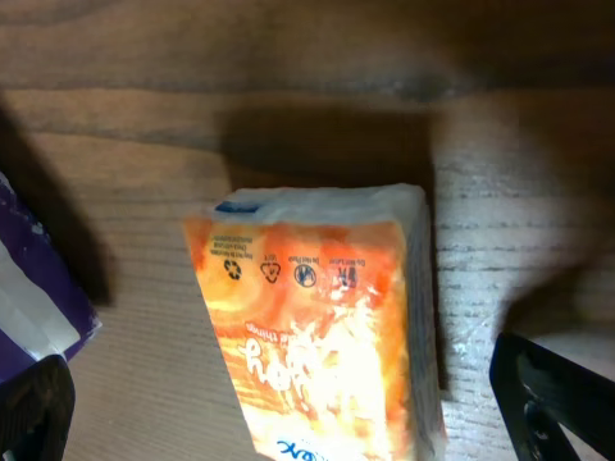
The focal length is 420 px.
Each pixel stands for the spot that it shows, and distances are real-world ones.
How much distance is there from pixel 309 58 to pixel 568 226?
0.064m

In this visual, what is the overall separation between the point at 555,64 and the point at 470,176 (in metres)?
0.024

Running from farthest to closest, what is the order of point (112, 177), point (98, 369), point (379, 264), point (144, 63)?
1. point (98, 369)
2. point (112, 177)
3. point (144, 63)
4. point (379, 264)

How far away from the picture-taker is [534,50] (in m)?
0.078

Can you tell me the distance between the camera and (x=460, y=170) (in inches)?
3.59

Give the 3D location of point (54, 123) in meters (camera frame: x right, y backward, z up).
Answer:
(-0.081, -0.125, 0.034)

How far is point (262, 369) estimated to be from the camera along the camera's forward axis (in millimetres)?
94

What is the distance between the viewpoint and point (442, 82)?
0.278 ft

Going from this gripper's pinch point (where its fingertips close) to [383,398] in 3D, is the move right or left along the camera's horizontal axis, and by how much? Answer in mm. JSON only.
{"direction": "right", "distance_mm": 24}

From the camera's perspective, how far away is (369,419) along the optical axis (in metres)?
0.086

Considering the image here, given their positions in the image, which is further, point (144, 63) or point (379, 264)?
point (144, 63)

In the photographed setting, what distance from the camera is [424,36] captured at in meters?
0.082

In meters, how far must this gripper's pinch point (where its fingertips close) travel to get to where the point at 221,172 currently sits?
0.055

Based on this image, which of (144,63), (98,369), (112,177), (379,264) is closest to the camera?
(379,264)

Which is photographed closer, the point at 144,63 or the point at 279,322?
the point at 279,322

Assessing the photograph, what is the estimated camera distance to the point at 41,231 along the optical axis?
0.147 meters

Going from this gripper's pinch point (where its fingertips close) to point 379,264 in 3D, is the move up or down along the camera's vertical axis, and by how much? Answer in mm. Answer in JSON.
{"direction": "up", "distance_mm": 29}

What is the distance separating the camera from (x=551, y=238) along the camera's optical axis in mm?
91

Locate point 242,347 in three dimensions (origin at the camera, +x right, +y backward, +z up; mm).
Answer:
(-15, -94, -27)

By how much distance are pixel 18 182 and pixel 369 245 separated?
0.139m

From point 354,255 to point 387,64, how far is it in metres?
0.041

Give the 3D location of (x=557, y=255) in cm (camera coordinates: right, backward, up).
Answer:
(5.2, -9.2, -0.5)

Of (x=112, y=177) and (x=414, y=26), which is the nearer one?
(x=414, y=26)

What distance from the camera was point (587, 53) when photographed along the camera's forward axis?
0.248 feet

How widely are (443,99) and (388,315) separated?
45mm

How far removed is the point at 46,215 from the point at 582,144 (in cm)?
16.3

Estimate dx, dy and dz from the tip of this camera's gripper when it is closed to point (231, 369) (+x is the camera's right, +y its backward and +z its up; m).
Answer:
(-0.010, -0.006, 0.000)
